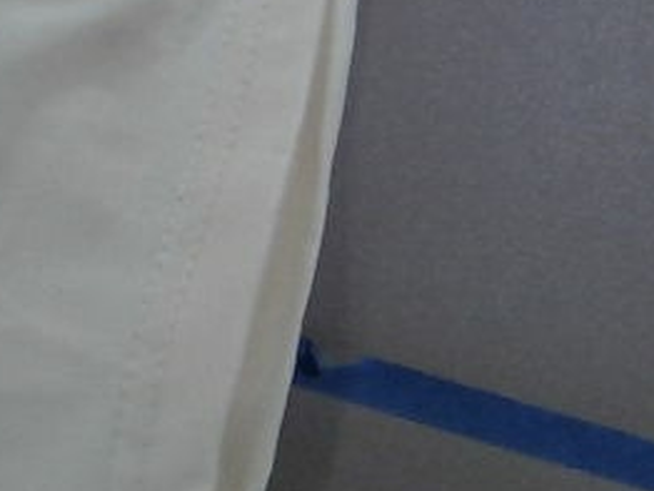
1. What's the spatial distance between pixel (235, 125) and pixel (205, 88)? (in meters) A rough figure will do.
0.01 m
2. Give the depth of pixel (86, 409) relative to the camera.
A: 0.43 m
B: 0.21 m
B
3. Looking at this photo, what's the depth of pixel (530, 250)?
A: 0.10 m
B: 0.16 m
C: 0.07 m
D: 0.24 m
D
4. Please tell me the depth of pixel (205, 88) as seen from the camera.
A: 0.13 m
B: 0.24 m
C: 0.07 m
B
